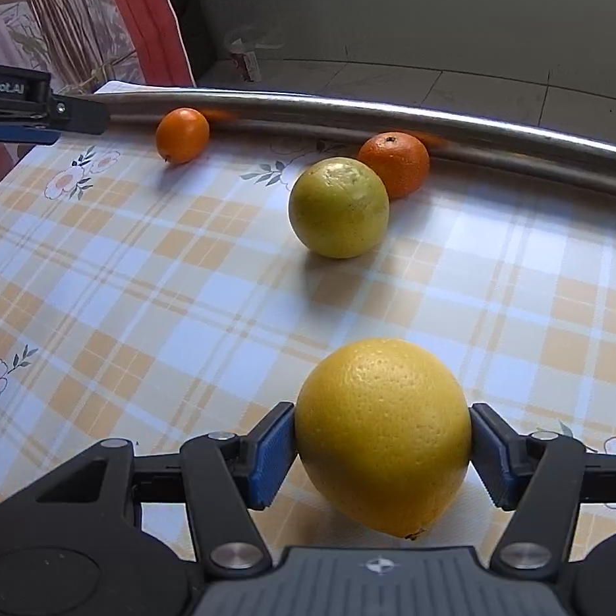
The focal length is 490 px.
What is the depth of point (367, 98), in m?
1.243
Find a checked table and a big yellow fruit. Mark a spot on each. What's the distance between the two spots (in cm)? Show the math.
Checked table: at (582, 333), depth ≈ 19.8 cm
Big yellow fruit: at (384, 439), depth ≈ 11.4 cm
Difference in the image plane ≈ 8.7 cm
Depth difference = 19.8 − 11.4 = 8.4 cm
Total distance = √(difference in the image plane² + depth difference²) = √(8.7² + 8.4²) = 12.1 cm
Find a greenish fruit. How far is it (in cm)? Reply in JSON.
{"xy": [339, 208], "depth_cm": 21.4}
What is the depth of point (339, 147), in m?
0.295
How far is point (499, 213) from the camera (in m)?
0.246
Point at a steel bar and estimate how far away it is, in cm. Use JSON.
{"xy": [582, 155], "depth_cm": 23.8}
